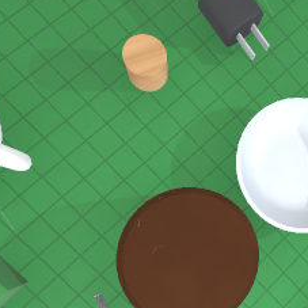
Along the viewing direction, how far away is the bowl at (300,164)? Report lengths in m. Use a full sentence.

From the lens, the bowl at (300,164) is about 0.233 m away.

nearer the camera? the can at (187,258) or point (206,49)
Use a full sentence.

Weighing the can at (187,258) against point (206,49) for camera distance, the nearer is the can at (187,258).

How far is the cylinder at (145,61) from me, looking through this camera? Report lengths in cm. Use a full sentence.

The cylinder at (145,61) appears at a camera distance of 22.8 cm.

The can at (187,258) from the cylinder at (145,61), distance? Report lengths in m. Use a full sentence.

Measured point to point, the can at (187,258) and the cylinder at (145,61) are 0.123 m apart.

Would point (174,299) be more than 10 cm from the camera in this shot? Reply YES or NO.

YES.

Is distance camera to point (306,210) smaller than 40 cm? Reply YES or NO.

YES.

